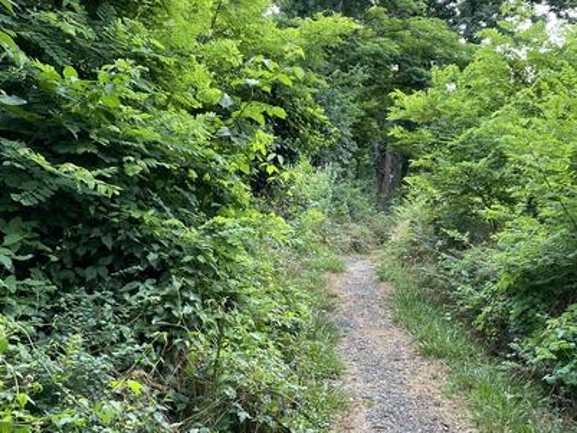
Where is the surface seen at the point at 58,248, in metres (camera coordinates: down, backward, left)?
(0.19, -3.11, 1.28)

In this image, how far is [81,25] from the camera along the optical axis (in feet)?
11.2

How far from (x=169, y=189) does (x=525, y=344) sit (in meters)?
3.76

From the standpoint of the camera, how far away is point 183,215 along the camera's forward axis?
365 centimetres

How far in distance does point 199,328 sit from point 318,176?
31.2 ft

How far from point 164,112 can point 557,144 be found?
12.5 feet

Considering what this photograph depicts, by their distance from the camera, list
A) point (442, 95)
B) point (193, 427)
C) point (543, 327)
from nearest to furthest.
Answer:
point (193, 427) < point (543, 327) < point (442, 95)

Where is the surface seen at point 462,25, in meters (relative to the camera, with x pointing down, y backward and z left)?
(-7.81, -20.76, -7.18)

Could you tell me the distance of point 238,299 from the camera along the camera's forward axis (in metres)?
4.05

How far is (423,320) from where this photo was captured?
6.86 meters

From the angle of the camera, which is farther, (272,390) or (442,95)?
(442,95)

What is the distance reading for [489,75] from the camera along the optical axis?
844 cm

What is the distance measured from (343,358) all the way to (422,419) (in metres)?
1.37

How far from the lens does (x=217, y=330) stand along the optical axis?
350 centimetres

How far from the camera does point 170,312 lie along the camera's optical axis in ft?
10.5

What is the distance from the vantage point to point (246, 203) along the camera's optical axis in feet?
13.3

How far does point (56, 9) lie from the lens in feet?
12.6

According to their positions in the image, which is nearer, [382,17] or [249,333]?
[249,333]

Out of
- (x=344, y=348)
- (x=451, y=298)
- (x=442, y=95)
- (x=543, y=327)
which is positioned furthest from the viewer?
(x=442, y=95)

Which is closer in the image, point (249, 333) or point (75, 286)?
point (75, 286)

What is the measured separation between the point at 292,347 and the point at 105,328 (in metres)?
2.48

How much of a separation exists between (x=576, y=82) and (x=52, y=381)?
5.84 metres

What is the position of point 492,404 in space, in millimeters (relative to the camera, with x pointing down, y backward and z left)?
(1812, -4572, -1962)
